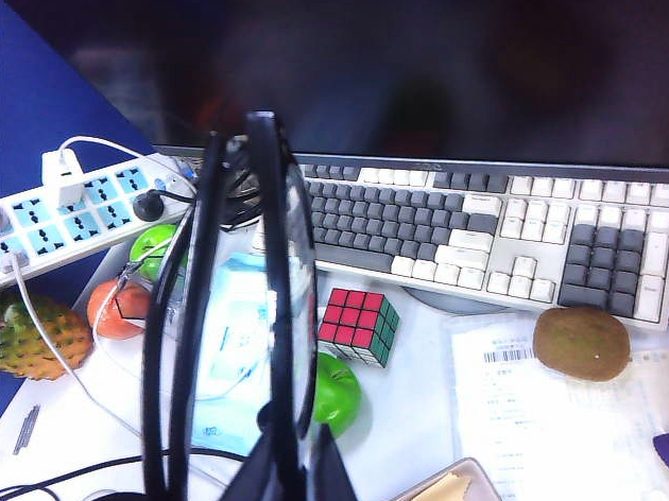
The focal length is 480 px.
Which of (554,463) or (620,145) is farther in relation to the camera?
(554,463)

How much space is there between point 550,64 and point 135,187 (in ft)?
1.90

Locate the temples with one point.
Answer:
(172, 314)

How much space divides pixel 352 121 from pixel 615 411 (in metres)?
0.31

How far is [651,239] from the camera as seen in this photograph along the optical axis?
1.327ft

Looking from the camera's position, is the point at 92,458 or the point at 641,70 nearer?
the point at 641,70

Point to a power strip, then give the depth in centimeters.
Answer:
[83, 207], 63.6 centimeters

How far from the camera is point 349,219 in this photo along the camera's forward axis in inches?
21.58

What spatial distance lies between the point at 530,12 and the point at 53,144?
0.64 m

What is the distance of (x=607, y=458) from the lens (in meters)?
0.37

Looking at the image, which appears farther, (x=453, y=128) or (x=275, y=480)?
(x=453, y=128)

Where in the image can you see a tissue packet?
(263, 303)

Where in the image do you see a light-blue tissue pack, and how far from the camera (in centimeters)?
(236, 346), 52.4 centimeters

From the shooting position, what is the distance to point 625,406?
38.6 cm

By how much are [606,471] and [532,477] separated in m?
0.06

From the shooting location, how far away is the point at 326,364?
46.0 centimetres

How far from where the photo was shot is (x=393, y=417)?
464mm

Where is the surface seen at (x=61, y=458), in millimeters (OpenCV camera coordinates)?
(-333, 253, 596)

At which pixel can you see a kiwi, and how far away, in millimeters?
[581, 343], 376 millimeters

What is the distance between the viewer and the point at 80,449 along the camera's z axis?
0.59 meters

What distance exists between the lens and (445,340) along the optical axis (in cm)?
48.1

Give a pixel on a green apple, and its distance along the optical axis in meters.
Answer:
(337,393), 0.429 meters

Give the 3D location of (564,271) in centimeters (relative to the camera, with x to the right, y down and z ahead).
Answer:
(20.6, 1.9, 43.1)
